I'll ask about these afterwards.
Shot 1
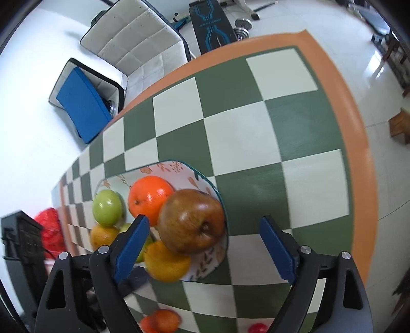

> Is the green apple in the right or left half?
left
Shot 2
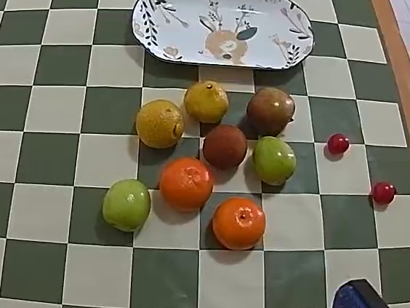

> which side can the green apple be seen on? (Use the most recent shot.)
left
